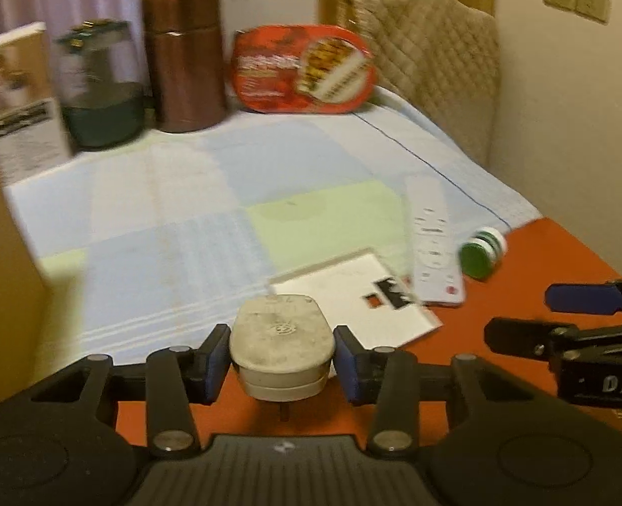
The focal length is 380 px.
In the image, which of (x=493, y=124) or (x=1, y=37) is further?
(x=493, y=124)

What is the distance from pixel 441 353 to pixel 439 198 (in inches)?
6.10

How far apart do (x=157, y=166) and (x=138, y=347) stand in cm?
24.3

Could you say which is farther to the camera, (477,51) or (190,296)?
(477,51)

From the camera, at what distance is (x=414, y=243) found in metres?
0.288

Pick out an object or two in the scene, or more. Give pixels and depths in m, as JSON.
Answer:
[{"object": "dirty white plug", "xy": [282, 358], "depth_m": 0.132}]

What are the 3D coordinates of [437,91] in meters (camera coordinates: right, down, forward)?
(0.260, -0.321, 0.679)

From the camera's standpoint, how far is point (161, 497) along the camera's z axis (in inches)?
1.77

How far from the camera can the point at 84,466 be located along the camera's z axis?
0.153 feet

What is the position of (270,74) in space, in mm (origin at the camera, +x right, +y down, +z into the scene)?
(-54, -249, 483)

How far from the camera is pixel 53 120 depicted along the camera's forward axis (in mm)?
358

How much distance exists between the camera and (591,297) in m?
0.195

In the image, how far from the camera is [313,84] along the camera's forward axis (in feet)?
1.613

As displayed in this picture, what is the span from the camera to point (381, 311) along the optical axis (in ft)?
0.815

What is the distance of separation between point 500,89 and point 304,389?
3.095ft

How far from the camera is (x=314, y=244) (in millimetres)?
301

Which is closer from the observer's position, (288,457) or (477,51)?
(288,457)

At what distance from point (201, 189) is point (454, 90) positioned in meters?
0.601
